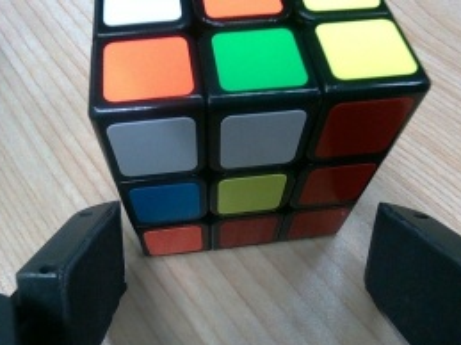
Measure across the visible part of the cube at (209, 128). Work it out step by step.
Real size ≈ 4.8 cm
Opposite edges: (95, 128), (403, 128)
Size in the image = 403 − 95 = 308 px
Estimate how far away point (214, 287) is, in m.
0.103
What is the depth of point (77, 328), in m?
0.064
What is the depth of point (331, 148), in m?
0.066
